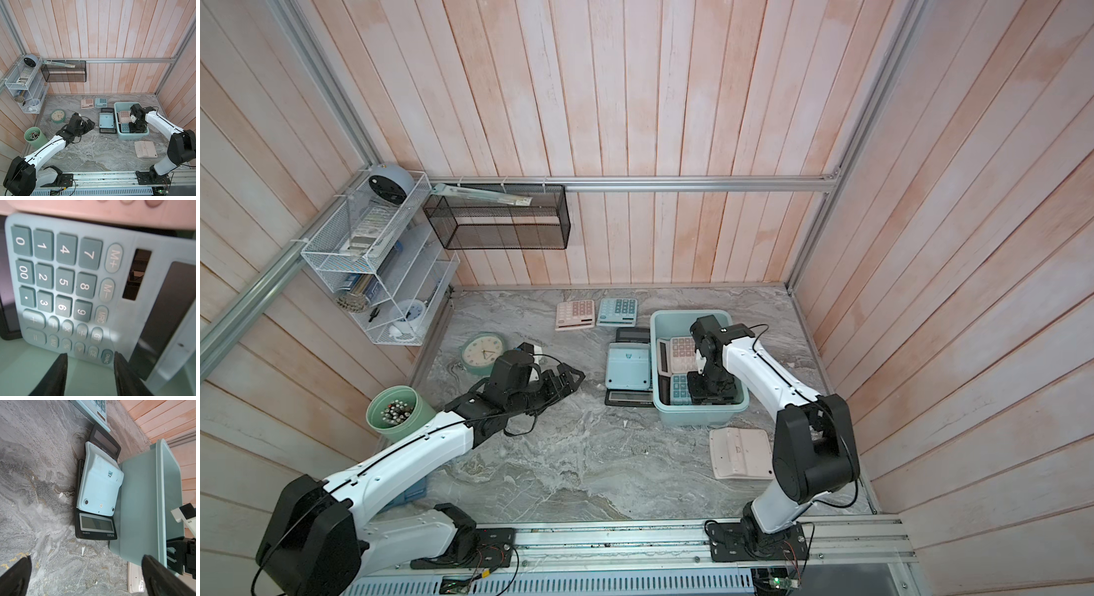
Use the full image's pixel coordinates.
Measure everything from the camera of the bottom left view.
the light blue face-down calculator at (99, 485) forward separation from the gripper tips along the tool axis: 6.6 in
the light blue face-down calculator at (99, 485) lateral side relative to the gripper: Right
